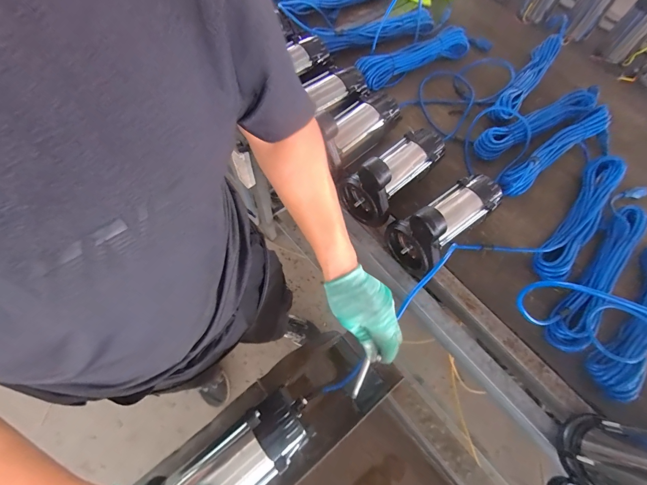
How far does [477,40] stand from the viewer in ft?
3.03

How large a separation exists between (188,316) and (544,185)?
0.81m

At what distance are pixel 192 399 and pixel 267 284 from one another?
0.95 m

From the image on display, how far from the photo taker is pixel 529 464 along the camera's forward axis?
1.07m

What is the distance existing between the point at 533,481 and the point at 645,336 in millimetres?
880

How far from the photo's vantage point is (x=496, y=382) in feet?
1.81

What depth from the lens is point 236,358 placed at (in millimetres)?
1273

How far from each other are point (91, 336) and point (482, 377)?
1.946 ft

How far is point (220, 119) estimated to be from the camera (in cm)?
24.5

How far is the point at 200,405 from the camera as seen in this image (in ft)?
3.97

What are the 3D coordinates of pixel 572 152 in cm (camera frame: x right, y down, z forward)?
(58.7, -21.2, 72.9)

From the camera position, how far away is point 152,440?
110.7cm

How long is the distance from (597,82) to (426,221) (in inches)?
32.15

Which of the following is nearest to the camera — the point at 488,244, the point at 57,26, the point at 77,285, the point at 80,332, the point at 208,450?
the point at 57,26

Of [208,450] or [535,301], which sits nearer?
[208,450]

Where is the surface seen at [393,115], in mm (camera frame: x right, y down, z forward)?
(153, -277, 677)

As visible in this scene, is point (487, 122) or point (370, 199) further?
point (487, 122)

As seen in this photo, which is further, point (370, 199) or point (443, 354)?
point (443, 354)

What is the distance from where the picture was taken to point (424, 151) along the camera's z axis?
0.62 metres

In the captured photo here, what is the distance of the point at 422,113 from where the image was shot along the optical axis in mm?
790

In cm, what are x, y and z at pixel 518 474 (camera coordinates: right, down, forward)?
(69.5, 82.5, 110.0)

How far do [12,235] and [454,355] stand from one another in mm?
638

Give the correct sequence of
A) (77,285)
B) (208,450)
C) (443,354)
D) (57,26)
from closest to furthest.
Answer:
(57,26) → (77,285) → (208,450) → (443,354)
